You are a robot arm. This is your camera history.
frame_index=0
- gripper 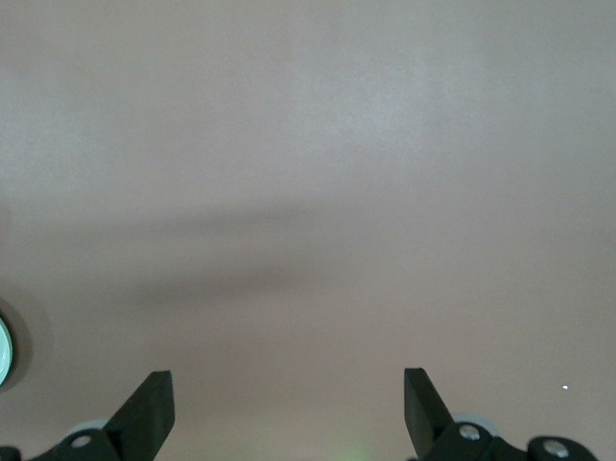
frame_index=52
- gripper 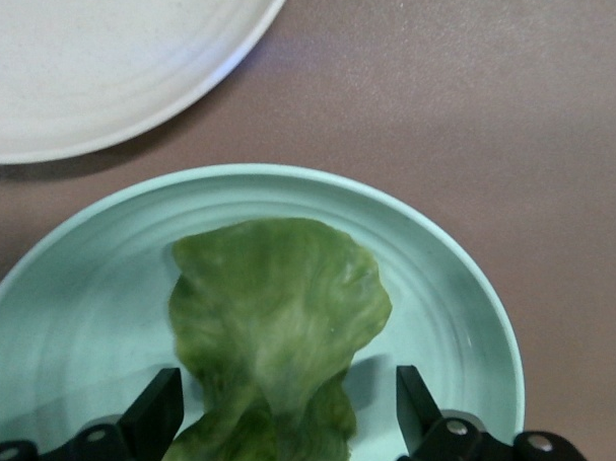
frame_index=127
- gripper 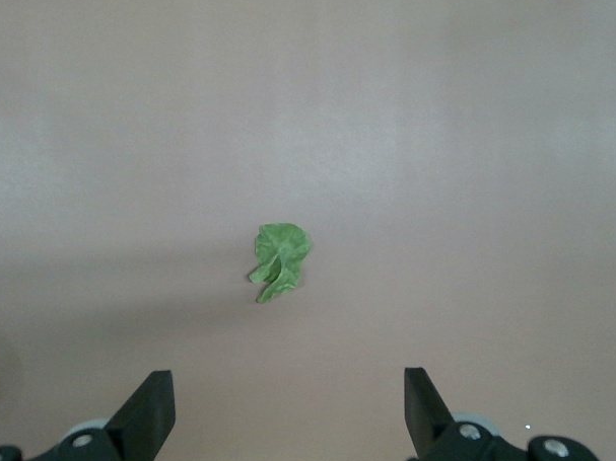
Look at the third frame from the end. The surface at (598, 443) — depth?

approximately 27.3 in

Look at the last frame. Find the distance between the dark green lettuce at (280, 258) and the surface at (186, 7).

approximately 16.1 in

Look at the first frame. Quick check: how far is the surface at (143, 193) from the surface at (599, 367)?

approximately 32.4 in

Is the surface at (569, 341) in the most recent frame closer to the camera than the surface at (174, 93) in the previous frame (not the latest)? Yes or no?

no

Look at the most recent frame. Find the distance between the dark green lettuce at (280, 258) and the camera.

approximately 24.8 in

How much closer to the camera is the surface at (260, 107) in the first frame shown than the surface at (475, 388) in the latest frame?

4.4 in

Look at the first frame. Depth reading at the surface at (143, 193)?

approximately 24.1 in

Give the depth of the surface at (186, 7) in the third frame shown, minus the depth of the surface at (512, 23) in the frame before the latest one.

17.6 in

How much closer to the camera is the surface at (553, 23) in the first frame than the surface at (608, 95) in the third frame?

4.0 in

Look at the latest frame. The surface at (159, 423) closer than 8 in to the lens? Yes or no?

yes

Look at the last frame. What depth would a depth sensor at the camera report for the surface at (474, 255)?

approximately 26.4 in

